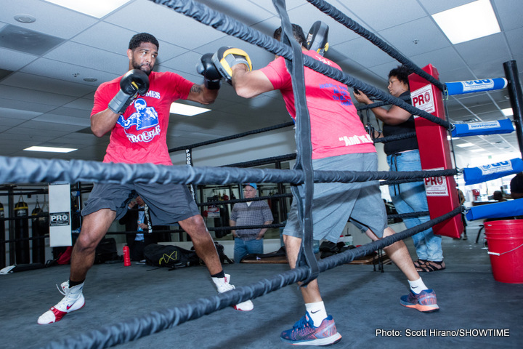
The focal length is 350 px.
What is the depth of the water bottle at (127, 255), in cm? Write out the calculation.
Edges: (125, 245), (127, 266)
Real size ≈ 21.5 cm
Size in pixels = √((127 - 125)² + (266 - 245)²) = 21 px
Distance = focal length · real size / size in pixels = 350 · 21.5 / 21 = 358.3 cm
